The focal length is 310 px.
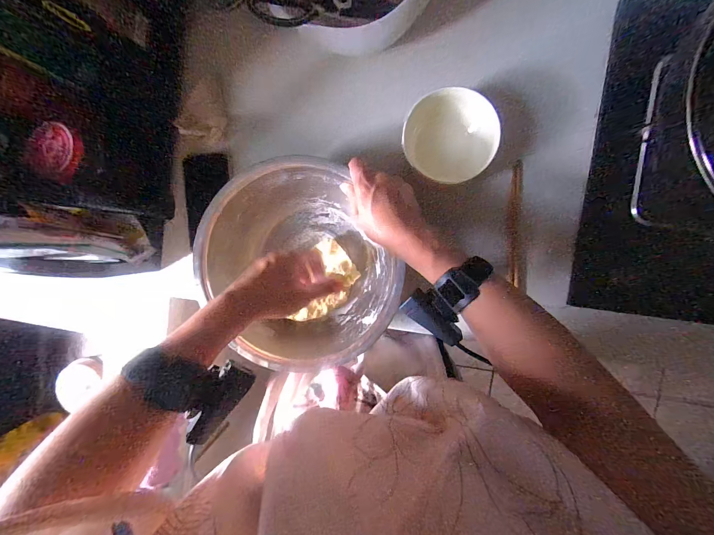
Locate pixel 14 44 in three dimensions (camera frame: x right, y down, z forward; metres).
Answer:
(-0.365, -0.238, 0.328)

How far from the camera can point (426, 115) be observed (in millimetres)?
407

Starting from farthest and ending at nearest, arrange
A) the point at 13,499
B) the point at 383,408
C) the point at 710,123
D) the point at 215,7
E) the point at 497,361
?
1. the point at 215,7
2. the point at 710,123
3. the point at 383,408
4. the point at 497,361
5. the point at 13,499

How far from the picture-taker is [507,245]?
1.417 ft

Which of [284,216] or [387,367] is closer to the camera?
[387,367]

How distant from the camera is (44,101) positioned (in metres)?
0.357

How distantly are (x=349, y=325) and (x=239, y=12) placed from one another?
45.0 centimetres

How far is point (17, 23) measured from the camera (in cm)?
32.4

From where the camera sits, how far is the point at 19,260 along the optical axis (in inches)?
14.32

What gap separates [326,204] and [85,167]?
30.8 centimetres

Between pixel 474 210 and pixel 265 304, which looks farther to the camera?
pixel 474 210

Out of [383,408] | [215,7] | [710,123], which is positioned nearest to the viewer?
[383,408]

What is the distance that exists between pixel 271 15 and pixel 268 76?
0.073m

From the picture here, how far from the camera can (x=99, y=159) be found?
40.1 centimetres

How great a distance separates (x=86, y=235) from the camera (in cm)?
38.8

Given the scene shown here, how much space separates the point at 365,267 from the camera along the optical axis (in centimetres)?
45.9

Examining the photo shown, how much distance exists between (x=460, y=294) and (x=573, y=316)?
0.231 metres

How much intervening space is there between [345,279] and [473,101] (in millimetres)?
279

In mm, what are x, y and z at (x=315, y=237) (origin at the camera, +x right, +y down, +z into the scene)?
(-62, -46, 465)

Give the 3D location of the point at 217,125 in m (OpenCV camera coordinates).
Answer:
(-0.212, -0.215, 0.467)

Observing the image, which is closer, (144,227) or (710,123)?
(710,123)

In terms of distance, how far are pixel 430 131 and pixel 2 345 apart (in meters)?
0.896

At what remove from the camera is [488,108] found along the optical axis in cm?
37.1
